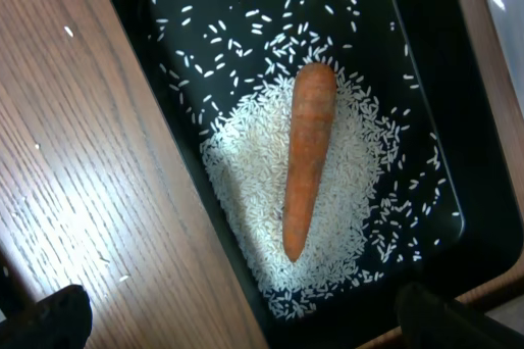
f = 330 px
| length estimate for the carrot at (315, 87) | 5.0 in |
